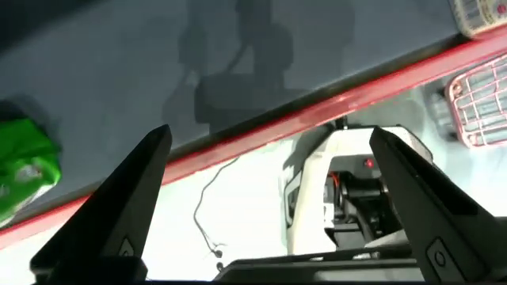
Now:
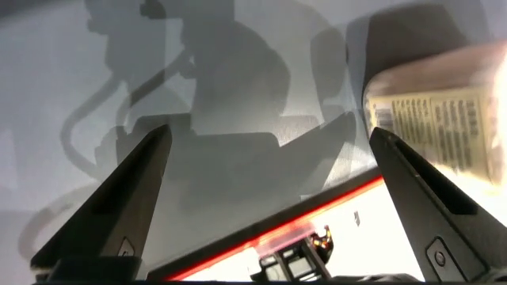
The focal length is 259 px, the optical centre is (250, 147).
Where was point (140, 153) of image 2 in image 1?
on the gripper
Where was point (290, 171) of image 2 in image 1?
[425, 28]
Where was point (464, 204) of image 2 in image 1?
on the gripper
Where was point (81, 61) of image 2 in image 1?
out of view
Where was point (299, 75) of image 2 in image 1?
out of view
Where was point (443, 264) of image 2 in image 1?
on the gripper
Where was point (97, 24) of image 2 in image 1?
out of view
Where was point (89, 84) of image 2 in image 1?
out of view
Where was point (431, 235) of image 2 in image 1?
on the gripper
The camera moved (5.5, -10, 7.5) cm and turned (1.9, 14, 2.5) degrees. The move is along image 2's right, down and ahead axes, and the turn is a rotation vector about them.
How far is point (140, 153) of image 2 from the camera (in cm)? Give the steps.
In image 1: it moves with the camera, so can't triangulate
Depth ≈ 10.4 cm
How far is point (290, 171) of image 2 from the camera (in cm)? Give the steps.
In image 1: (425, 28)
Lens distortion: small
With the camera's turn undone = (425, 28) rotated by (-1.9, -14, -2.5) degrees = (339, 46)
Parallax in y = 46 − 171 = -125 px
Pixels from centre = 46 − 147 = -101 px
Depth = (focal length × move down − pixels from centre × move ahead) / parallax = (259 × (-10) − (-101) × 7.5) / (-125) = (-2590 − (-757.5)) / (-125) = -1832.5 / (-125) = 14.7 cm
